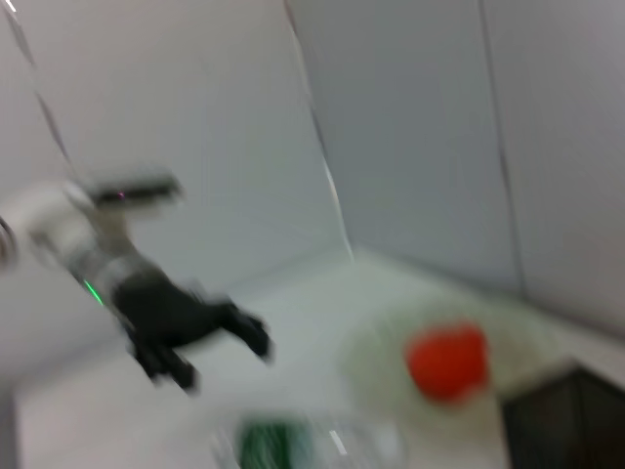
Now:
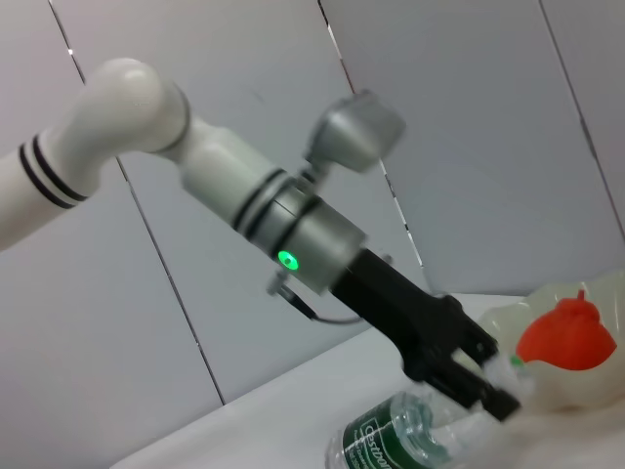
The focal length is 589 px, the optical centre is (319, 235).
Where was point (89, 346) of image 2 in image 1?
[0, 283]
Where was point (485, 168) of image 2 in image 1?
[404, 154]
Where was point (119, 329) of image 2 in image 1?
[32, 268]
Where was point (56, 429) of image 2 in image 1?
out of view
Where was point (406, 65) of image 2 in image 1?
[344, 34]
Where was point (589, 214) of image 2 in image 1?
[485, 221]
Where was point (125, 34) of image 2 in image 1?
out of view
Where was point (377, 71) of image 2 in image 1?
[314, 28]
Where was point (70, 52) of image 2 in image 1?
out of view
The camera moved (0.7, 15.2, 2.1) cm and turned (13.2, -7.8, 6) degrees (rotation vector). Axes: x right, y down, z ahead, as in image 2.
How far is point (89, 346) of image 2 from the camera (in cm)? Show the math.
In image 1: (0, 283)
Lens distortion: small
Corrected for the turn = (0, 283) rotated by (-13.2, 7.8, -6) degrees = (98, 447)
Disparity in y = 447 - 346 = 101 px
Pixels from centre = 447 - 235 = 212 px
Depth = (focal length × move down - pixels from centre × move ahead) / disparity = (589 × 15.2 - 212 × 2.1) / 101 = (8952.8 - 445.2) / 101 = 8507.6 / 101 = 84.2 cm
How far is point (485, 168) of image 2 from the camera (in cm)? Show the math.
In image 1: (404, 154)
Lens distortion: small
Corrected for the turn = (404, 154) rotated by (-13.2, 7.8, -6) degrees = (485, 277)
Disparity in y = 277 - 168 = 109 px
Pixels from centre = 277 - 235 = 42 px
Depth = (focal length × move down - pixels from centre × move ahead) / disparity = (589 × 15.2 - 42 × 2.1) / 109 = (8952.8 - 88.2) / 109 = 8864.6 / 109 = 81.3 cm
